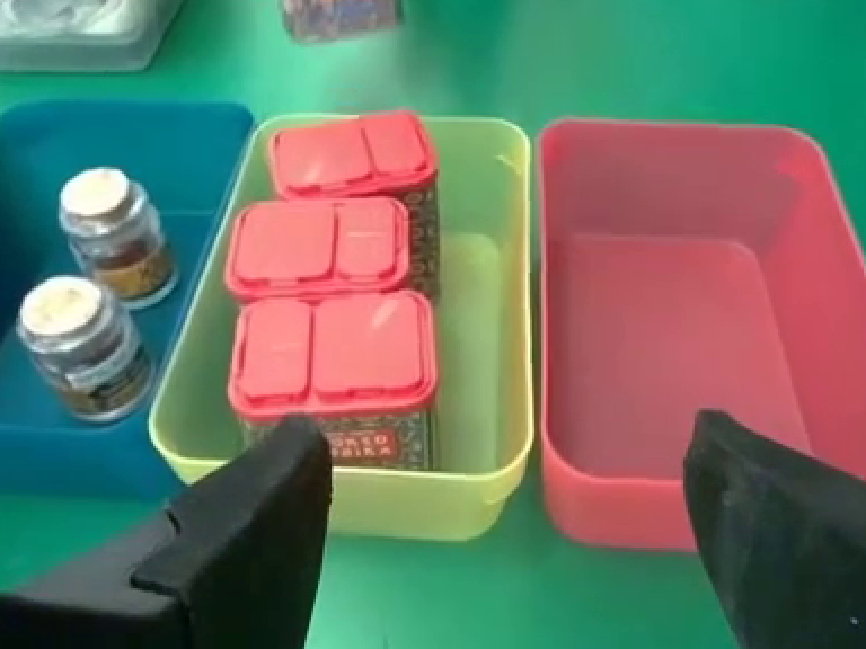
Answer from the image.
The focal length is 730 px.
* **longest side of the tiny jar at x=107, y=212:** 2.6 inches
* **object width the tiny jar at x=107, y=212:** 1.6 inches
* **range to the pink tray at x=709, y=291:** 14.2 inches
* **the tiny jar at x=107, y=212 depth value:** 12.4 inches
